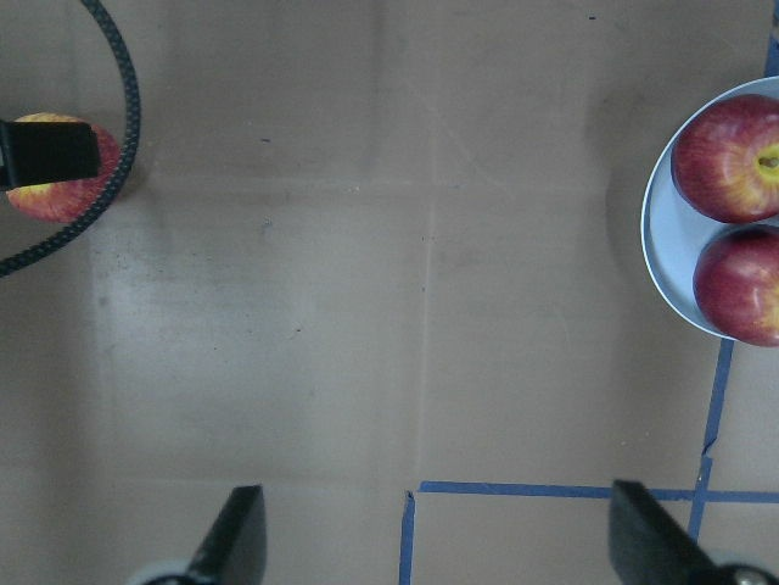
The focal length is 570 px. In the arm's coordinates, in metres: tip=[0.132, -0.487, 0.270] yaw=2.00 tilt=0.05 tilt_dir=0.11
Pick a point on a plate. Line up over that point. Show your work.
Plate: pixel (674, 232)
Spot straight below the gripper: (413, 313)
Gap right in the picture ≈ 0.189 m
Gap up in the picture ≈ 0.058 m
Picture right, in the arm's axes = (cos(yaw), sin(yaw)) = (cos(2.00), sin(2.00)) = (-0.416, 0.909)
Picture up, in the arm's axes = (-sin(yaw), cos(yaw)) = (-0.909, -0.416)
Move = gap right · picture right + gap up · picture up = 0.189 · (-0.416, 0.909) + 0.058 · (-0.909, -0.416) = (-0.131, 0.148) m
Target = tip + move = (0.132, -0.487) + (-0.131, 0.148) = (0.001, -0.339) m
Length of the move = √((-0.131)² + 0.148²) = 0.198 m
Lined up already (within 0.02 m)? 0.198 ≥ 0.02, so no
